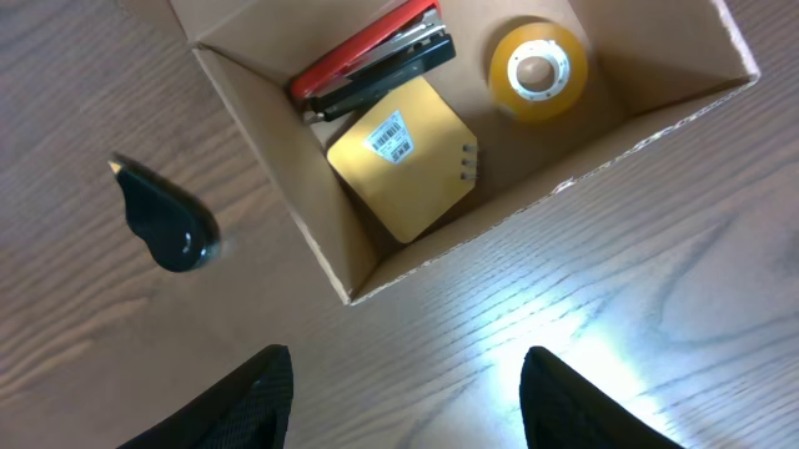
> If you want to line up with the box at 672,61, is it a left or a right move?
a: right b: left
a: right
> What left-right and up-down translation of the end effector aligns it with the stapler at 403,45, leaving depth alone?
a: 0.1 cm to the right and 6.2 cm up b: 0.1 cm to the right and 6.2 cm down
a: 0.1 cm to the right and 6.2 cm up
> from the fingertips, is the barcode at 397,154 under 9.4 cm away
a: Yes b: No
b: No
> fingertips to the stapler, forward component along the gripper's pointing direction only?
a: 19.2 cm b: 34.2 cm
a: 19.2 cm
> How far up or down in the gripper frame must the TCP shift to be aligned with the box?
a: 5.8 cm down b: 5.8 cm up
b: 5.8 cm up
